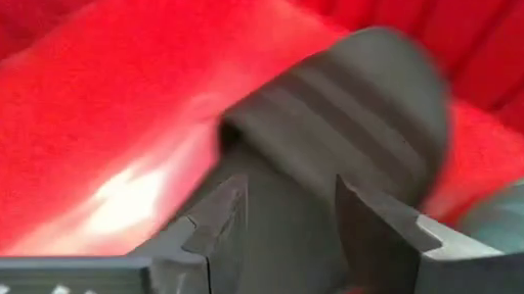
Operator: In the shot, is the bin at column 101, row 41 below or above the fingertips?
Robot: The bin at column 101, row 41 appears above the fingertips in the shot.
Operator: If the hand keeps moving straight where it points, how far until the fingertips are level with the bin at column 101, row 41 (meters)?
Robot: To be level with the bin at column 101, row 41, the gripper must still advance 0.163 meters.
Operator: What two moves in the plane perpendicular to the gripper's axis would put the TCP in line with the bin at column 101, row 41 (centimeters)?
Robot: In the end effector's frame, pointing the fingers straight at the bin at column 101, row 41 calls for a shift of 13.3 centimeters left and 3.1 centimeters up.
